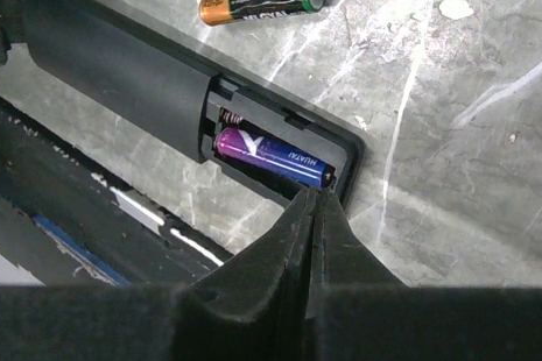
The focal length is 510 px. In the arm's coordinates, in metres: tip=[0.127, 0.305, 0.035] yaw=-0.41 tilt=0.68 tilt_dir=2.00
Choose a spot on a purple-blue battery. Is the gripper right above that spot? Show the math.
Purple-blue battery: pixel (264, 151)
Going straight down, the gripper lands at: (346, 175)
Offset right in the image: about -0.029 m
Offset up in the image: about 0.004 m
Image right, in the arm's axes = (cos(yaw), sin(yaw)) = (cos(-0.41), sin(-0.41)) = (0.917, -0.399)
Image up, in the arm's axes = (-sin(yaw), cos(yaw)) = (0.399, 0.917)
Move = offset right * image right + offset up * image up = -0.029 * (0.917, -0.399) + 0.004 * (0.399, 0.917) = (-0.025, 0.015) m
New position = tip + move = (0.127, 0.305) + (-0.025, 0.015) = (0.102, 0.320) m
Distance to move = sqrt((-0.025)^2 + 0.015^2) = 0.029 m
Lined up (within 0.02 m)? 0.029 >= 0.02, so no
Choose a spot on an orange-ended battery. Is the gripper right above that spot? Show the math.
Orange-ended battery: pixel (271, 0)
Going straight down, the gripper lands at: (346, 175)
Offset right in the image: about -0.024 m
Offset up in the image: about 0.054 m
Image right, in the arm's axes = (cos(yaw), sin(yaw)) = (cos(-0.41), sin(-0.41)) = (0.917, -0.399)
Image up, in the arm's axes = (-sin(yaw), cos(yaw)) = (0.399, 0.917)
Move = offset right * image right + offset up * image up = -0.024 * (0.917, -0.399) + 0.054 * (0.399, 0.917) = (0.000, 0.059) m
New position = tip + move = (0.127, 0.305) + (0.000, 0.059) = (0.127, 0.364) m
Distance to move = sqrt(0.000^2 + 0.059^2) = 0.059 m
Lined up (within 0.02 m)? 0.059 >= 0.02, so no
